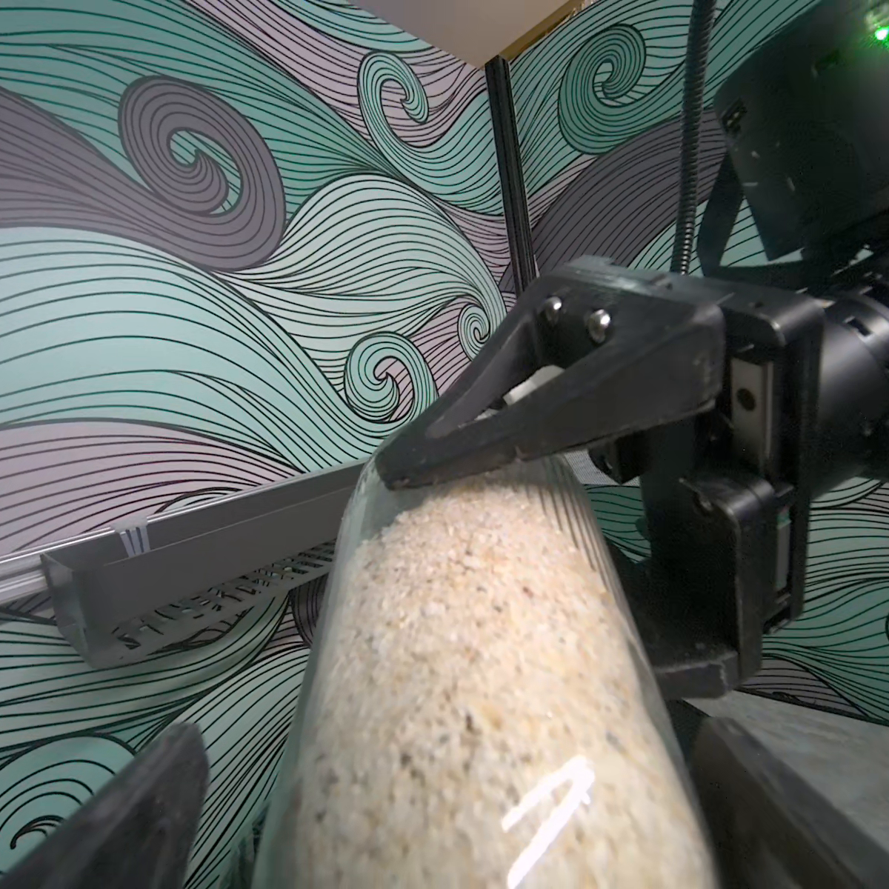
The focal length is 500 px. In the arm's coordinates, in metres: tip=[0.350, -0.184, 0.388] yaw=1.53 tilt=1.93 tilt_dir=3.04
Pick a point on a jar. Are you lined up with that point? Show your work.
Jar: pixel (481, 757)
Where the gripper would land if lowered vertically: (446, 736)
Gap right in the picture ≈ 0.007 m
Gap up in the picture ≈ -0.023 m
Picture right, in the arm's axes = (cos(yaw), sin(yaw)) = (cos(1.53), sin(1.53)) = (0.041, 0.999)
Picture up, in the arm's axes = (-sin(yaw), cos(yaw)) = (-0.999, 0.041)
Move = gap right · picture right + gap up · picture up = 0.007 · (0.041, 0.999) + (-0.023) · (-0.999, 0.041) = (0.023, 0.006) m
New position = tip + move = (0.350, -0.184) + (0.023, 0.006) = (0.373, -0.178) m
Distance to move = √(0.023² + 0.006²) = 0.024 m
Lined up (within 0.02 m)? 0.024 ≥ 0.02, so no
